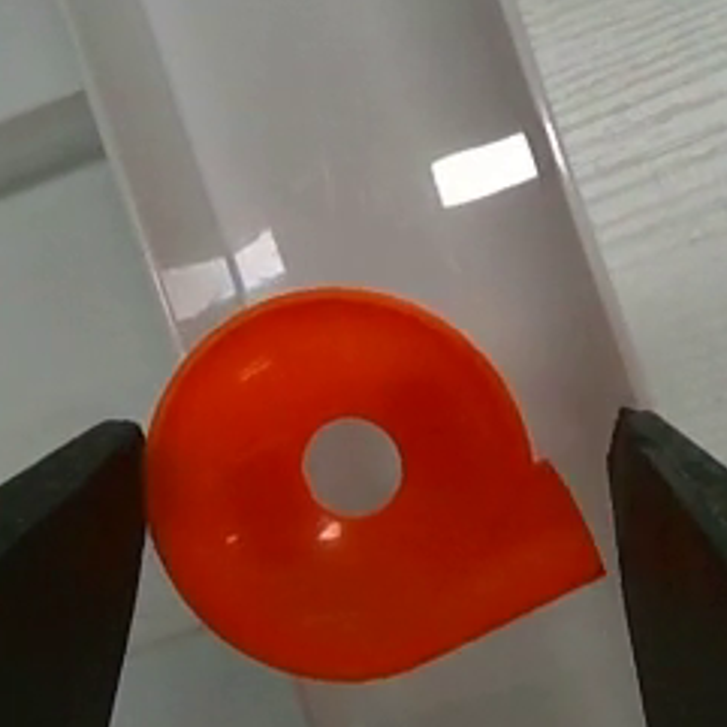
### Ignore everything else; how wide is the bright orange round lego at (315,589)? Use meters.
Probably around 0.046 meters.

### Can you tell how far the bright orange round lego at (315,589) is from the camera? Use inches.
About 5.6 inches.

